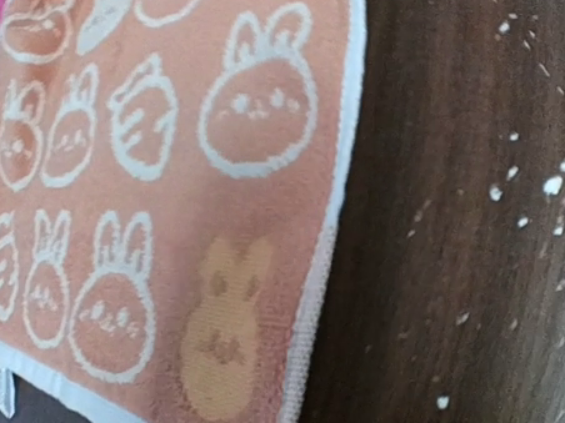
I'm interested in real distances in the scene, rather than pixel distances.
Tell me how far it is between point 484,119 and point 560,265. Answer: Somewhere around 43 mm.
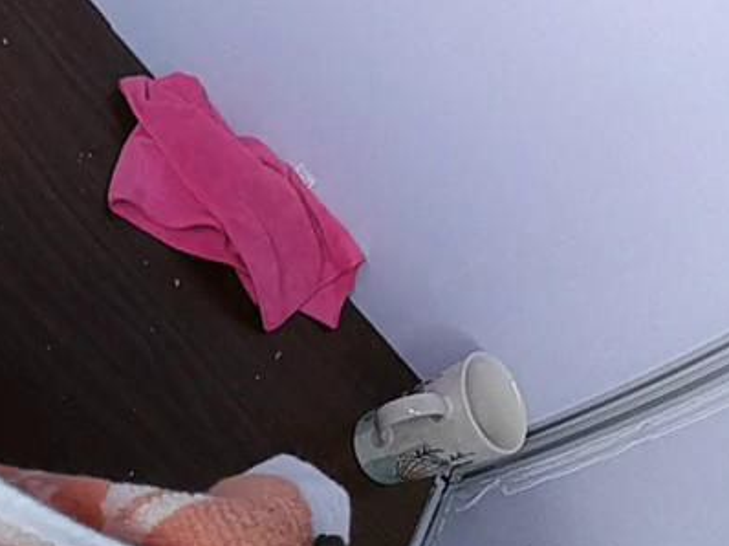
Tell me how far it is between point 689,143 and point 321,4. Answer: Somewhere around 340 mm.
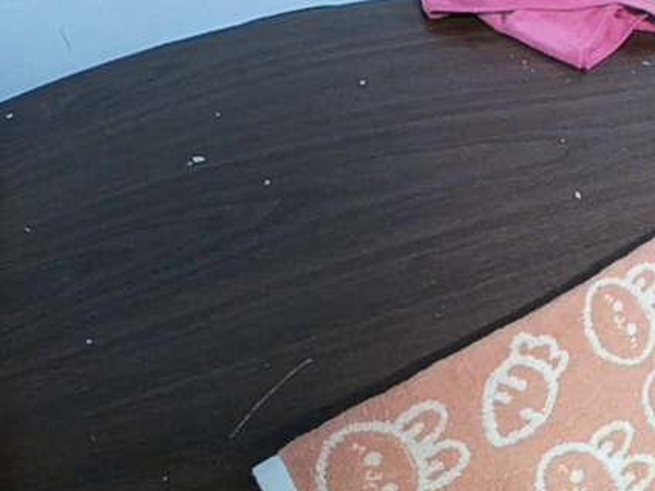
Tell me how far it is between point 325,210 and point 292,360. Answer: Somewhere around 97 mm.
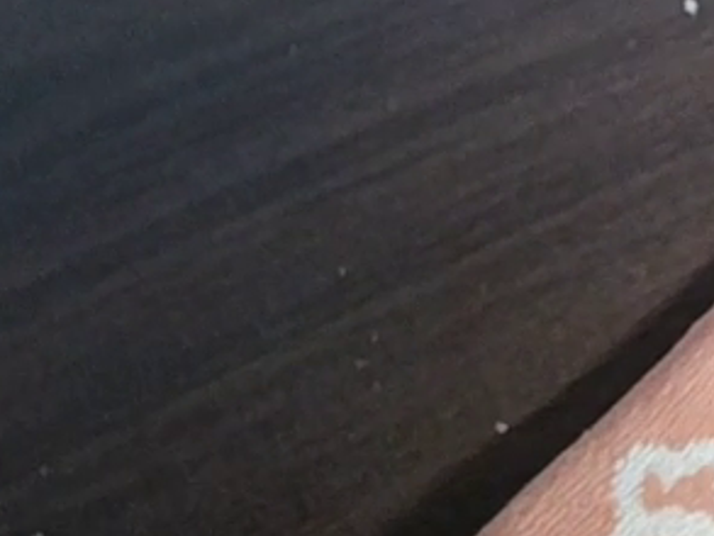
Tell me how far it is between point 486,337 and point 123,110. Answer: Somewhere around 98 mm.
